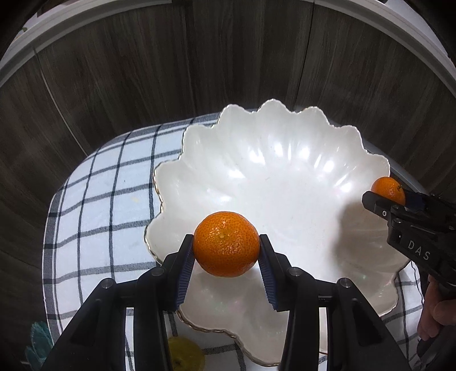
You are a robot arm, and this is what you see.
Moving the checked cloth near (102, 210) away from the photo's centre by pushing: which side is the pusher on, left or right?
=> right
Which vertical edge of the frame is not the closest one to the checked cloth near (102, 210), left or right?
=> right
